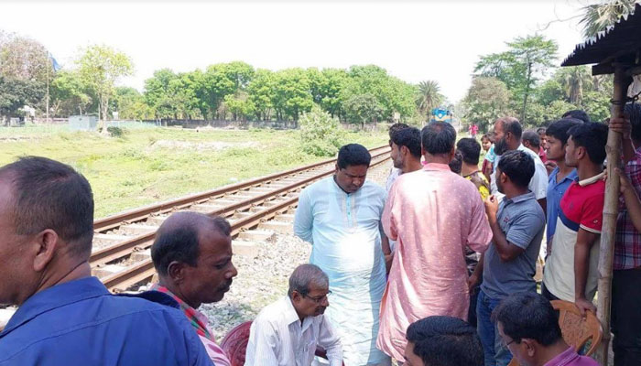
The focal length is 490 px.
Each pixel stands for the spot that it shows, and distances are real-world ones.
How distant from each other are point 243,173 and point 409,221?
15896mm

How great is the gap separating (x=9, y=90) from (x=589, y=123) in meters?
61.7

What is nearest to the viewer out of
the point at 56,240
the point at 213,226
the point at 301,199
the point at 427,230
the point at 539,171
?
the point at 56,240

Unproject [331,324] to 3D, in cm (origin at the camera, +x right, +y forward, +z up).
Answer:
(7, 320, -92)

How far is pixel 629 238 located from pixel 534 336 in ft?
3.65

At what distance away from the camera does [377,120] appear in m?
70.9

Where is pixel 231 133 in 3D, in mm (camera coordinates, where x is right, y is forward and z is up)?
(-10179, 56000, 5690)

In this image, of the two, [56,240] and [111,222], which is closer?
[56,240]

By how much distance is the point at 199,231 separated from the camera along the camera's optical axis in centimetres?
187

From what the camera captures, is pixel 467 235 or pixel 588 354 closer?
pixel 588 354

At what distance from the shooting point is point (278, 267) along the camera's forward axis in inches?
274

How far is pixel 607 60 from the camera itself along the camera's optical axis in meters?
3.12

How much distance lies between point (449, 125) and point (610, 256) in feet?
4.13

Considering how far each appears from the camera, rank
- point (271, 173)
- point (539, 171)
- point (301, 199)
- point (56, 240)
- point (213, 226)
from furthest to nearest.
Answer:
point (271, 173)
point (539, 171)
point (301, 199)
point (213, 226)
point (56, 240)

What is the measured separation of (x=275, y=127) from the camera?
73.6 metres

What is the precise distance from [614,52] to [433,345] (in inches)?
82.8

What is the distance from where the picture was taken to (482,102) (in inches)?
1829

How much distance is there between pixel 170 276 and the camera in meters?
1.85

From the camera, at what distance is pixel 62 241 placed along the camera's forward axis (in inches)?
52.2

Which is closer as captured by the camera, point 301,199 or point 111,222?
point 301,199

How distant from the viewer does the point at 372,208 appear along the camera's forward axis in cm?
360

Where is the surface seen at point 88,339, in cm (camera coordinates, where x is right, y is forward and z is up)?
(-58, 123, -39)

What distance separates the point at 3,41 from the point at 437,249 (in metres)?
64.3
